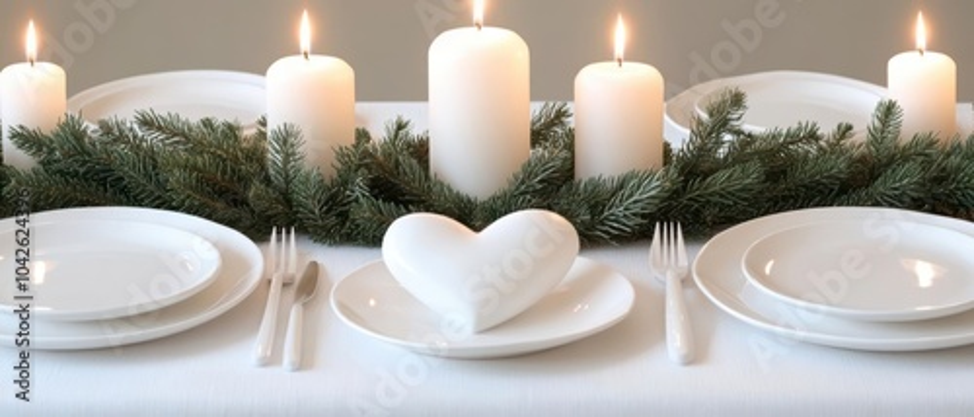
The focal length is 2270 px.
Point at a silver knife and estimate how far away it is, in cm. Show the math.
Pixel: (299, 316)
Edge pixels: (289, 369), (310, 262)
Apparent size = sqrt((310 - 289)**2 + (369 - 262)**2) = 109 px
True size ~ 7.7 cm
Distance from the camera = focal length * true size / apparent size = 2270 * 7.7 / 109 = 160.4 cm
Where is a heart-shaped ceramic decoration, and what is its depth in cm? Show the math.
Pixel: (480, 264)
Edge pixels: (388, 267), (573, 260)
Apparent size = sqrt((573 - 388)**2 + (267 - 260)**2) = 185 px
True size ~ 12.4 cm
Distance from the camera = focal length * true size / apparent size = 2270 * 12.4 / 185 = 152.2 cm
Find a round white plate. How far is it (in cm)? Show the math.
Pixel: (515, 336)
Edge pixels: (339, 316), (628, 312)
Apparent size = sqrt((628 - 339)**2 + (316 - 312)**2) = 289 px
True size ~ 19.5 cm
Distance from the camera = focal length * true size / apparent size = 2270 * 19.5 / 289 = 153.2 cm
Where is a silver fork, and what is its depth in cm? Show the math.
Pixel: (673, 277)
Edge pixels: (665, 223), (682, 363)
Apparent size = sqrt((682 - 665)**2 + (363 - 223)**2) = 141 px
True size ~ 10.2 cm
Distance from the camera = focal length * true size / apparent size = 2270 * 10.2 / 141 = 164.2 cm
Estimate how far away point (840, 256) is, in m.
1.62
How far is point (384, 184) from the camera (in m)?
1.75
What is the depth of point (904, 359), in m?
1.49
